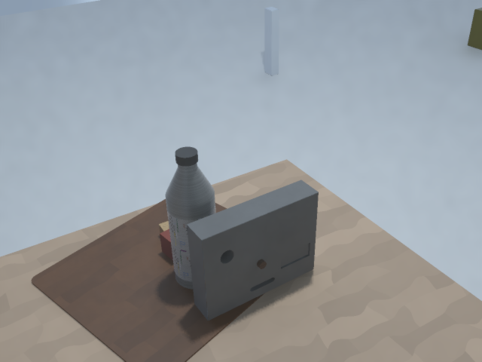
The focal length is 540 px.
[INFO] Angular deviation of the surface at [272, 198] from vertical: 90°
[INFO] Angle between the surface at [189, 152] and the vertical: 89°
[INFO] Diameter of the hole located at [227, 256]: 2.1 centimeters
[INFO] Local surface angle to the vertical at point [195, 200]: 26°
